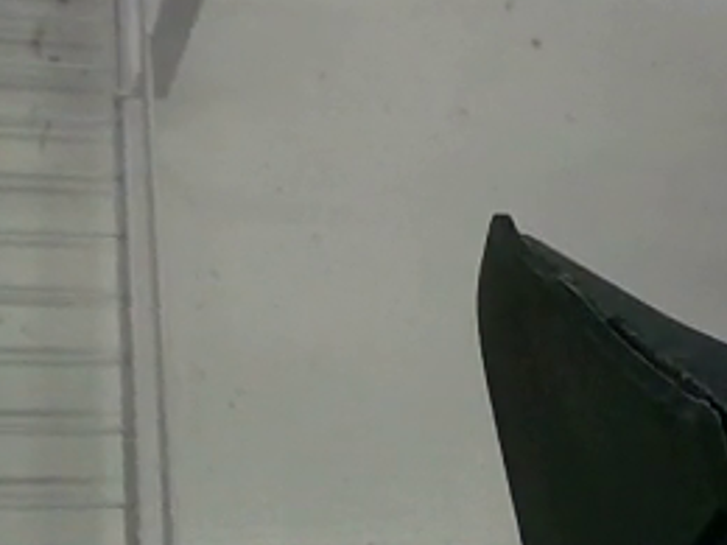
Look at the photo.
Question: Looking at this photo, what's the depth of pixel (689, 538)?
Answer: Around 3.4 inches

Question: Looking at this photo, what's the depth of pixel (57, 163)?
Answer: Around 18.8 inches

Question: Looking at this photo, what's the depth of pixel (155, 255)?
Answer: Around 18.7 inches

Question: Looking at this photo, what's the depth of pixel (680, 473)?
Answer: Around 3.6 inches

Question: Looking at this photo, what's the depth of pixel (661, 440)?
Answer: Around 3.8 inches

